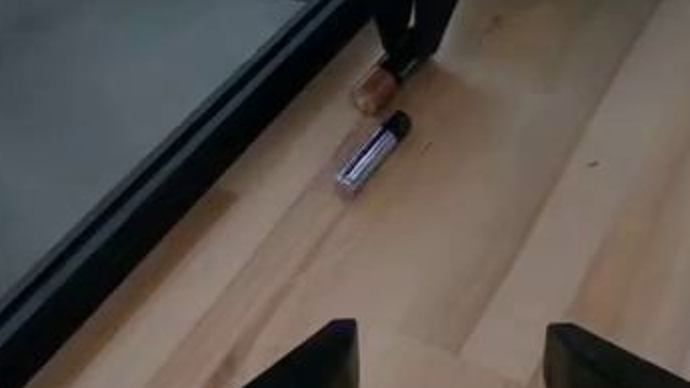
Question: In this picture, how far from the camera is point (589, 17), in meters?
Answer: approximately 0.294 meters

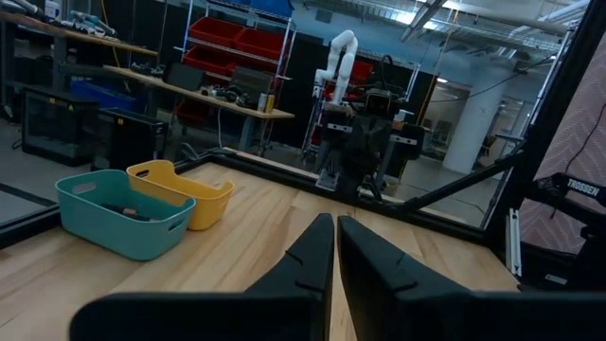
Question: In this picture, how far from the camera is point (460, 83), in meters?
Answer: approximately 4.045 meters

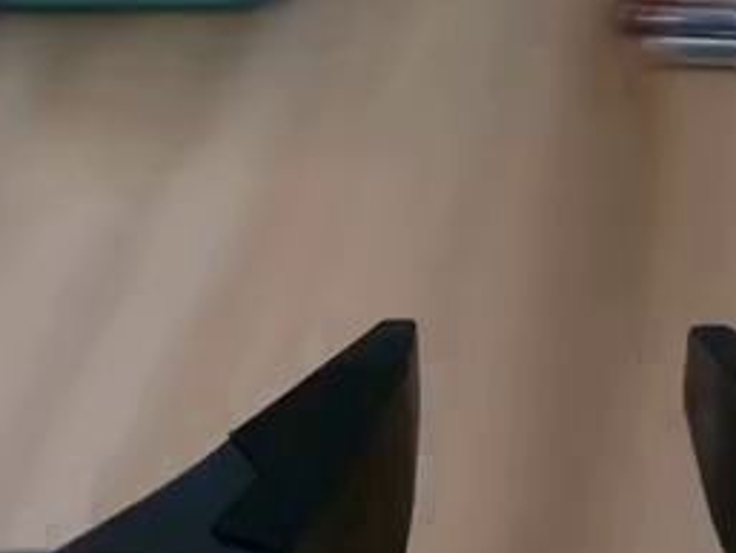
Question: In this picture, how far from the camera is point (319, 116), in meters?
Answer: approximately 0.288 meters

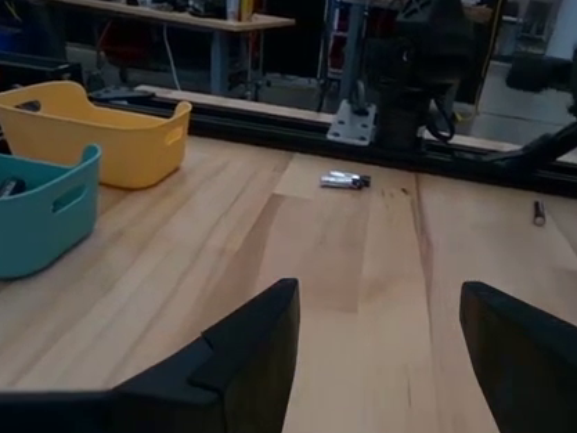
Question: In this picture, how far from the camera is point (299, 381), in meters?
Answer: approximately 0.233 meters

